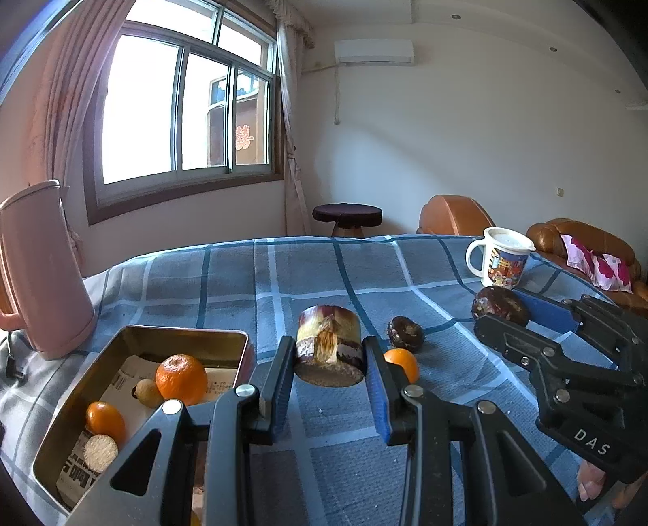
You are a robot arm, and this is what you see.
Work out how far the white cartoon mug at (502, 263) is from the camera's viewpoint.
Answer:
approximately 0.335 metres
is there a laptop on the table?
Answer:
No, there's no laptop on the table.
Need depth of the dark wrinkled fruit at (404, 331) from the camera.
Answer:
approximately 0.241 metres
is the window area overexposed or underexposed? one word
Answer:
Overexposed
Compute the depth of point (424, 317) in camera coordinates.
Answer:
approximately 0.298 metres
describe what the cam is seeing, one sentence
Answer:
Black gripper jaws reach over a table with a blue plaid cloth holding a tray of orange fruit and round tan pieces, a pink pitcher, a printed mug and a few other small items, with a window and brown leather seats behind.
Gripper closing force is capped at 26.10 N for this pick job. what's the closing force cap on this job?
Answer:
26.10 N
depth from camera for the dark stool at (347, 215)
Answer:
approximately 2.019 metres
